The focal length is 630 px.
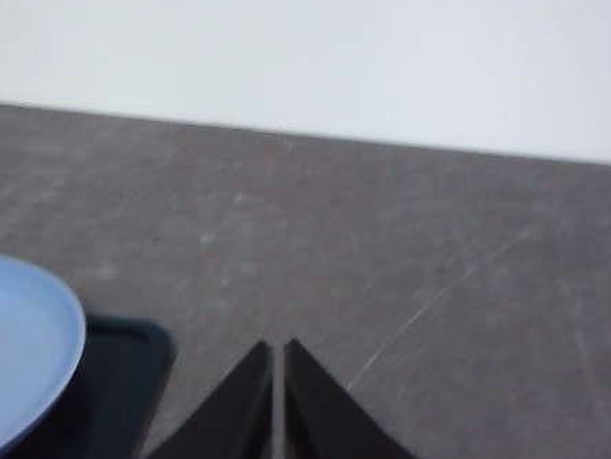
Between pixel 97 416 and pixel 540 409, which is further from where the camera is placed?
pixel 540 409

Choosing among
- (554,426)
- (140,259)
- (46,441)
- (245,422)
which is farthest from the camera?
(140,259)

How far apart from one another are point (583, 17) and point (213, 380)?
0.563 meters

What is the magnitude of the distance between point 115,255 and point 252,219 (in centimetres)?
12.6

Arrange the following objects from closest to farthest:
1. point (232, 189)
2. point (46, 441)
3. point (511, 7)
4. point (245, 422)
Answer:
1. point (245, 422)
2. point (46, 441)
3. point (232, 189)
4. point (511, 7)

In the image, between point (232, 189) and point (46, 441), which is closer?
point (46, 441)

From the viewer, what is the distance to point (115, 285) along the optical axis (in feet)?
1.439

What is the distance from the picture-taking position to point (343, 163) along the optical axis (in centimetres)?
68.3

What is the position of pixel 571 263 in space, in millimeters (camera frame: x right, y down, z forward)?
(221, 28, 538)

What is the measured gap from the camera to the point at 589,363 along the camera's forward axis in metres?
0.420

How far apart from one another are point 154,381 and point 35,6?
52.9 cm

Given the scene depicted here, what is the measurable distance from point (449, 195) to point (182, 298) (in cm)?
31.5

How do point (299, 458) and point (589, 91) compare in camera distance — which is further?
point (589, 91)

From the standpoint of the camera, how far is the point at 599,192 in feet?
2.239

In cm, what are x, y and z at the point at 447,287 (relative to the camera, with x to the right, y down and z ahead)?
(10.8, 4.4, 48.4)

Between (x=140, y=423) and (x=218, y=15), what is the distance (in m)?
0.499

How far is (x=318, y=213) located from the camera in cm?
56.9

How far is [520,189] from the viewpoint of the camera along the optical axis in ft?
2.192

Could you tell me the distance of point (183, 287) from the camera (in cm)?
44.6

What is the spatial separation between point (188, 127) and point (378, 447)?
2.254 feet

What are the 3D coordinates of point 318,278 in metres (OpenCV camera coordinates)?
(0.010, 0.037, 0.475)

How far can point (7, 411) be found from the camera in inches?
12.38

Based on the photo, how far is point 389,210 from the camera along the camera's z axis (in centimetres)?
59.1
